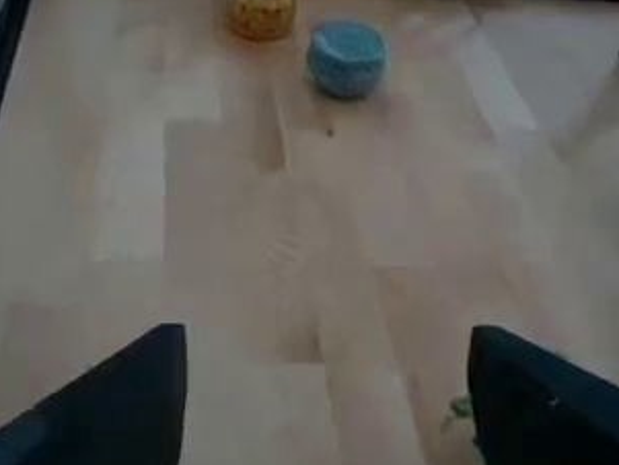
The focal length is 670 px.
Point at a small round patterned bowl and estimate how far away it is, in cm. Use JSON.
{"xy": [348, 48], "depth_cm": 53.1}
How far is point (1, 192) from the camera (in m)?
0.441
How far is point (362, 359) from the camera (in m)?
0.371
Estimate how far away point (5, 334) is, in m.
0.366
